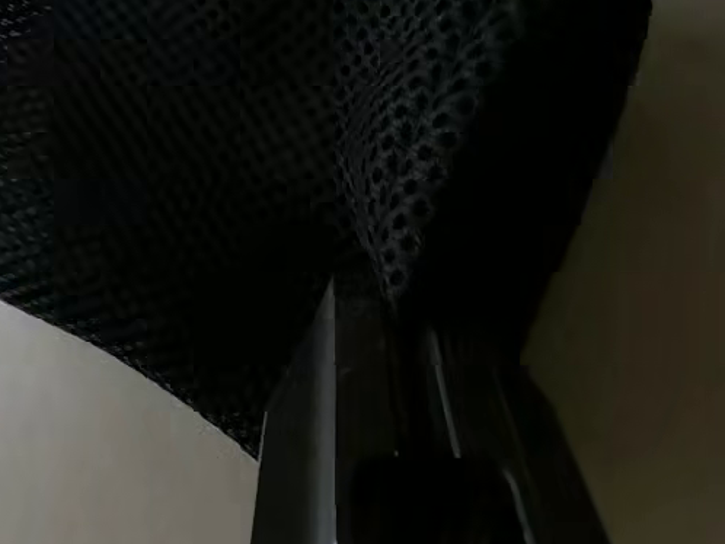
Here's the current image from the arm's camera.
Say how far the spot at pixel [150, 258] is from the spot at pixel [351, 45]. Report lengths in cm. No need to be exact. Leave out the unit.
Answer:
6
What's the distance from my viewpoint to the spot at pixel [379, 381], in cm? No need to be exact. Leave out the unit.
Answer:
6
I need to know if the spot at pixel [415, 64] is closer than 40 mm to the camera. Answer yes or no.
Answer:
No.
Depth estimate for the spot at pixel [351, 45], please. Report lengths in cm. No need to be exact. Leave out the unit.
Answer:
10
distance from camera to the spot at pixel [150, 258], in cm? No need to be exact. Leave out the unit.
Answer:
12
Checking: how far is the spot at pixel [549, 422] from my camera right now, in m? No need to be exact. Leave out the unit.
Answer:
0.06
